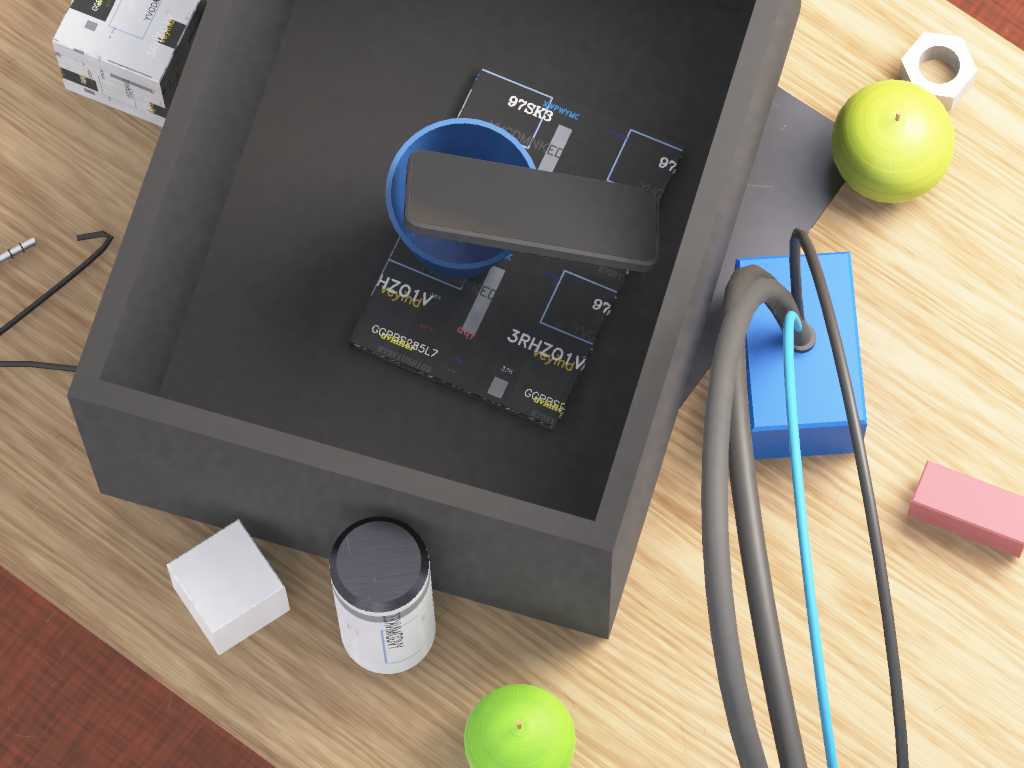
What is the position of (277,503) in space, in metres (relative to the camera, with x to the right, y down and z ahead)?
(-0.128, 0.065, 2.244)

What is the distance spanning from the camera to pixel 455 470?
2332 millimetres

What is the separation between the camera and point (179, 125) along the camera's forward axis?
87.50 inches

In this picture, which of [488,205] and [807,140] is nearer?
[488,205]

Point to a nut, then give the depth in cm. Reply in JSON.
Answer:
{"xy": [944, 52], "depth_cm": 240.4}

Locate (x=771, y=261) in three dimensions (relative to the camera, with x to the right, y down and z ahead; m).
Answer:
(0.146, -0.069, 2.314)

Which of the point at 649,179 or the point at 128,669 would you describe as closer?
the point at 649,179

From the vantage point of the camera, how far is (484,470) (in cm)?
233.2

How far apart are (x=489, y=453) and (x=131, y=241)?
0.260 metres

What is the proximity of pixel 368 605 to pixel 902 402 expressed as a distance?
361 millimetres

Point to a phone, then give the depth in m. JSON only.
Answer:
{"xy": [531, 211], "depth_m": 2.250}

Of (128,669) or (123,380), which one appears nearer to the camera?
(123,380)

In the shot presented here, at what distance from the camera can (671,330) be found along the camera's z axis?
85.87 inches

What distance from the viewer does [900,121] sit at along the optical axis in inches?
91.72

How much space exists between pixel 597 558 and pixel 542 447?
0.186 m

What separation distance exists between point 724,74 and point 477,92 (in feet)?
0.478

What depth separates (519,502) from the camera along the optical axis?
215.1 centimetres

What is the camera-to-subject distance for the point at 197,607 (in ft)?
7.419

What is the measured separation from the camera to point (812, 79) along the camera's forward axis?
2.412 m
